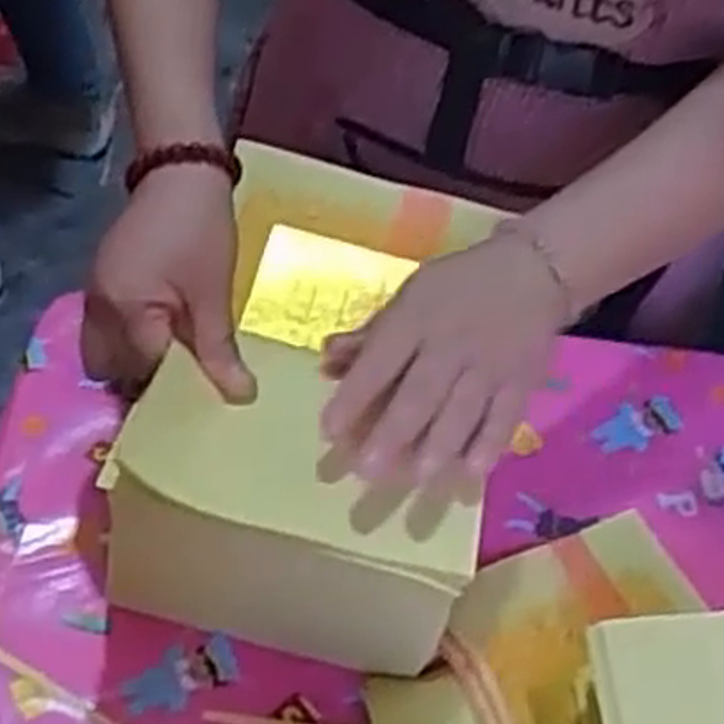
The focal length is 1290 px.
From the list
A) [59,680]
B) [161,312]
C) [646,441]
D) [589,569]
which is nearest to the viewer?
[161,312]

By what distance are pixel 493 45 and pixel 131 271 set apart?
0.285 meters

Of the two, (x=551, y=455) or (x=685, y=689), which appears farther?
(x=551, y=455)

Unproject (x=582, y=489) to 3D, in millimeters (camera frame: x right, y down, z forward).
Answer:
(127, 73, 764)

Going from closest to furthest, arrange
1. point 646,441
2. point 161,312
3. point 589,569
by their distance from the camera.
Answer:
point 161,312 < point 589,569 < point 646,441

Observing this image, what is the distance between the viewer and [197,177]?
1.934 feet

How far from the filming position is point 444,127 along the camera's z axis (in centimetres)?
78.7

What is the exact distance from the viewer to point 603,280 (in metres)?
0.638

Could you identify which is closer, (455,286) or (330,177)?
(455,286)

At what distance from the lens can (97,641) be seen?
0.654 meters

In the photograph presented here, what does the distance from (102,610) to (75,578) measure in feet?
0.076

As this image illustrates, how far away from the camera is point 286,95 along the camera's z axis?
861mm

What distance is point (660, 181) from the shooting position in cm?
64.1

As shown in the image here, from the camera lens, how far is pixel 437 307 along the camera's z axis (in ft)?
1.969

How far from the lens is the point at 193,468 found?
55.6 cm

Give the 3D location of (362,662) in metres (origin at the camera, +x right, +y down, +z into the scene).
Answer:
(0.000, 0.150, 0.656)

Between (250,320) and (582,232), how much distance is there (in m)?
0.169

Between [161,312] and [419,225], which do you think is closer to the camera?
[161,312]

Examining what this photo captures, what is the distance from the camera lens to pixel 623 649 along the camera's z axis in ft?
2.042

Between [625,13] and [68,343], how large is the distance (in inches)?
14.47

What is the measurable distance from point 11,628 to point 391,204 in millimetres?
292

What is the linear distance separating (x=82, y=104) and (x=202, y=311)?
4.230 ft

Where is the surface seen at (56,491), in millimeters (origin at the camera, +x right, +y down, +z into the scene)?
(-171, 72, 715)
